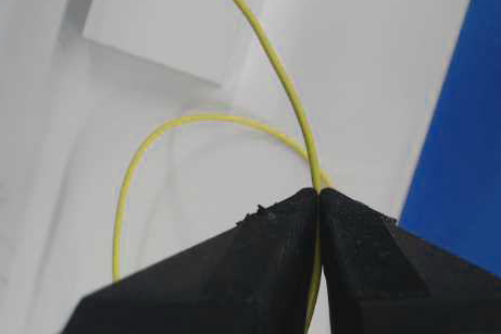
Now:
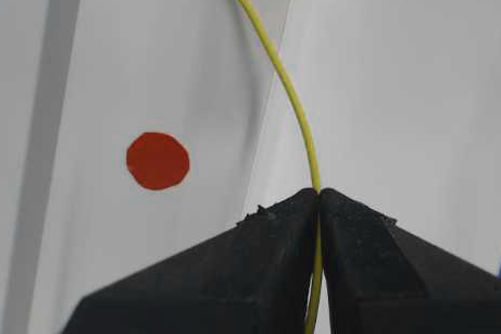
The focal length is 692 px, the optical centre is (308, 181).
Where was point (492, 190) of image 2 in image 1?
out of view
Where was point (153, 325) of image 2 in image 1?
on the gripper
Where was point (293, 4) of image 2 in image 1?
out of view
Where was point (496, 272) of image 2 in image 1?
out of view
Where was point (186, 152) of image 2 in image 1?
out of view
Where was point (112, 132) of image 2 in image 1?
out of view
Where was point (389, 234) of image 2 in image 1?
on the gripper
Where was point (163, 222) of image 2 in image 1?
out of view
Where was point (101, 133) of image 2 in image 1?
out of view
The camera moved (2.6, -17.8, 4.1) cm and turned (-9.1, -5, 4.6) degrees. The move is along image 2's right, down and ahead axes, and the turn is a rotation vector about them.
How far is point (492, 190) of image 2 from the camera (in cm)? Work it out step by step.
Same point in image 1: out of view, so can't triangulate
Estimated depth: about 22.4 cm
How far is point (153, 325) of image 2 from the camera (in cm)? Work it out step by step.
Same point in image 1: it moves with the camera, so can't triangulate
Estimated depth: about 7.2 cm
